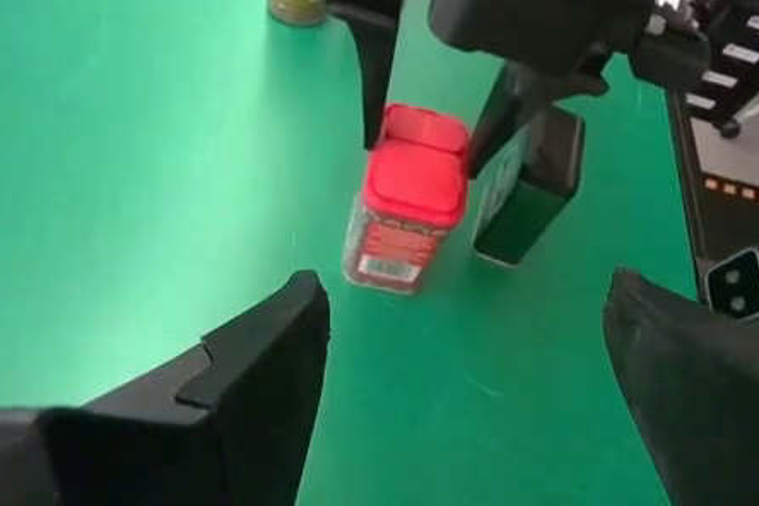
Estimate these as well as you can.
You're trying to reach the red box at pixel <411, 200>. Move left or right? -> left
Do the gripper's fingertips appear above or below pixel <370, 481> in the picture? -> above
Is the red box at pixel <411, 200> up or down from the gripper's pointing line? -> down
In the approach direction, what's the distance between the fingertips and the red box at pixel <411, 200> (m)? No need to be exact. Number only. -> 0.14
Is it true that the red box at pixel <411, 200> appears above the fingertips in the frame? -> yes
